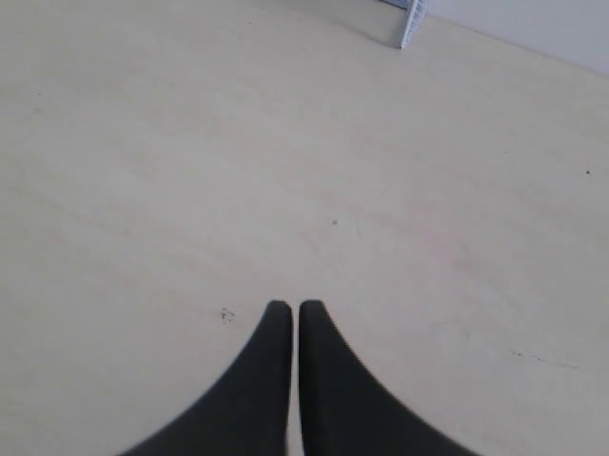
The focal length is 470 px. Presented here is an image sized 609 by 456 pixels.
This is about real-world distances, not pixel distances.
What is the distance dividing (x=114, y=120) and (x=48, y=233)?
0.135 metres

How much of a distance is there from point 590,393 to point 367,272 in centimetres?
18.4

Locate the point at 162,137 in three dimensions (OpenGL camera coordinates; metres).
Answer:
(-0.137, 0.069, -0.460)

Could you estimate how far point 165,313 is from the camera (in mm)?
361

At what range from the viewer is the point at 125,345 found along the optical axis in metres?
0.345

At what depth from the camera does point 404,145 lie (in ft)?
1.569

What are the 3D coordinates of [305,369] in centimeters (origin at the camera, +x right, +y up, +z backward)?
(0.1, -3.2, -9.3)

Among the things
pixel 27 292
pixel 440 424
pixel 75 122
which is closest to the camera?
pixel 440 424

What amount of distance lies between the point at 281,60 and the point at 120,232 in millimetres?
270

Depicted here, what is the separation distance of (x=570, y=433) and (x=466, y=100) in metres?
0.339

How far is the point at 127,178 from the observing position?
43.0 centimetres

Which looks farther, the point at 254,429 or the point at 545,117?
the point at 545,117

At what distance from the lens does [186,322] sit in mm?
358

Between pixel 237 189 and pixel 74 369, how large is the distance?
192 millimetres

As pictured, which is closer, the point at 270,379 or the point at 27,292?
the point at 270,379

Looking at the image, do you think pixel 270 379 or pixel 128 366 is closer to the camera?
pixel 270 379

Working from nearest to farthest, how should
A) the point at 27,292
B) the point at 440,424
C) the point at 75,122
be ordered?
the point at 440,424 < the point at 27,292 < the point at 75,122

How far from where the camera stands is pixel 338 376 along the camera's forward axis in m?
0.081

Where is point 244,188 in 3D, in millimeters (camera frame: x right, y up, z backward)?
(-54, 18, -433)

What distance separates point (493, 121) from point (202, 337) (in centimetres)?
37.4

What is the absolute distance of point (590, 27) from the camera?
528 millimetres

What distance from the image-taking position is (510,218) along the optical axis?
0.435m

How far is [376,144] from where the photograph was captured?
476mm
